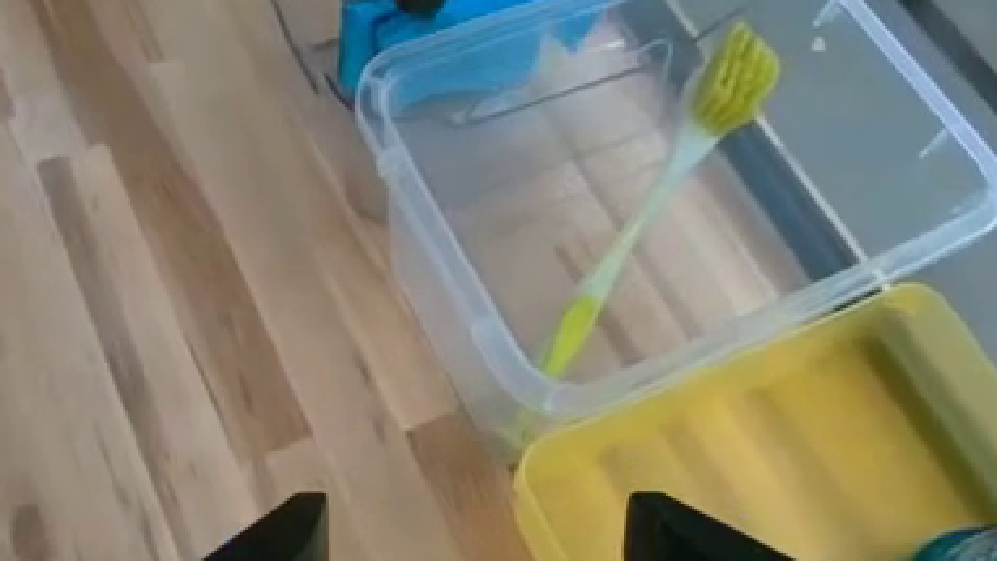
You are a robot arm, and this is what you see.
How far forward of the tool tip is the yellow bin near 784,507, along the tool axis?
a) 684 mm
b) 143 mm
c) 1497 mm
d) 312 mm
d)
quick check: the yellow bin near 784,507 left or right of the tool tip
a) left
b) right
b)
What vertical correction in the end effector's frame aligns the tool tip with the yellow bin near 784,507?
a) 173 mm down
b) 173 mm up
a)
